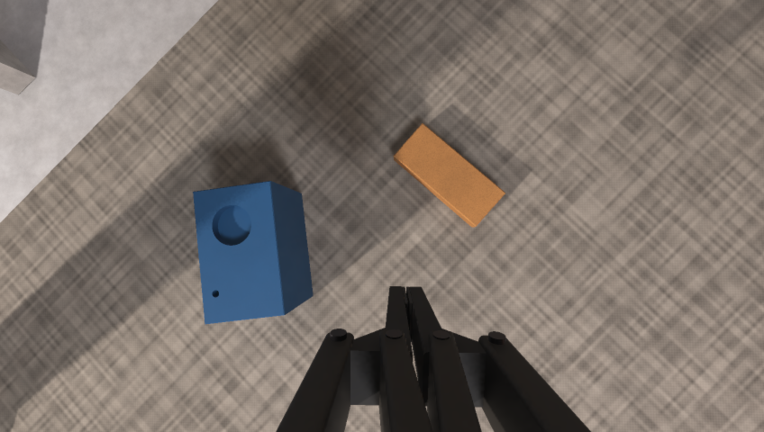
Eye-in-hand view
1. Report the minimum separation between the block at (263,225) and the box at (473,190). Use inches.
3.1
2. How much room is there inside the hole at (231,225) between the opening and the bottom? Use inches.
0.3
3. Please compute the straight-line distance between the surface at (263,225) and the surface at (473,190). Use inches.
5.8
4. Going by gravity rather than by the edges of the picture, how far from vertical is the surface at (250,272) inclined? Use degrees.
90
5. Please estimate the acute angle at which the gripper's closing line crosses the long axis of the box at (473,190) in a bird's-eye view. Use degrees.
41
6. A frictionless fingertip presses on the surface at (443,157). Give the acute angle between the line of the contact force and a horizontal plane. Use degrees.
90
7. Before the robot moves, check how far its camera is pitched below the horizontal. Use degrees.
85
